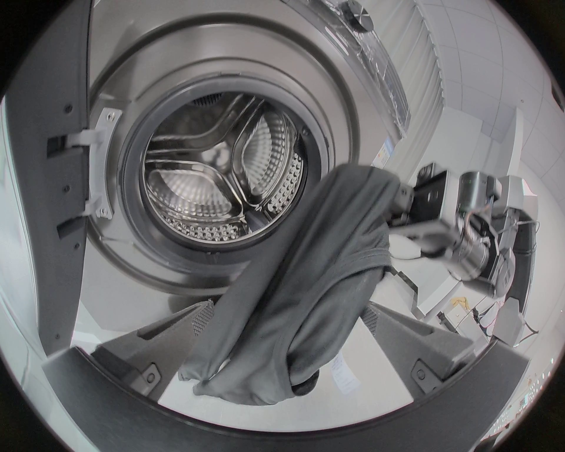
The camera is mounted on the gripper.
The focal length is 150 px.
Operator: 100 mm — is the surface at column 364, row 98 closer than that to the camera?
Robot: No.
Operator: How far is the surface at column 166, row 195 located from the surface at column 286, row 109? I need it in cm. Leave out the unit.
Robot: 43.1
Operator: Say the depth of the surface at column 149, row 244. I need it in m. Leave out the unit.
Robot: 0.181
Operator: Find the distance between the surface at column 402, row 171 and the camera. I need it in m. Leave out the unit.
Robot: 1.569
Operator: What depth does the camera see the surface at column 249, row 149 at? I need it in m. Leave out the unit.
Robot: 0.455
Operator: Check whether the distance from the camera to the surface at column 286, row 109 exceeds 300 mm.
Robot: No.
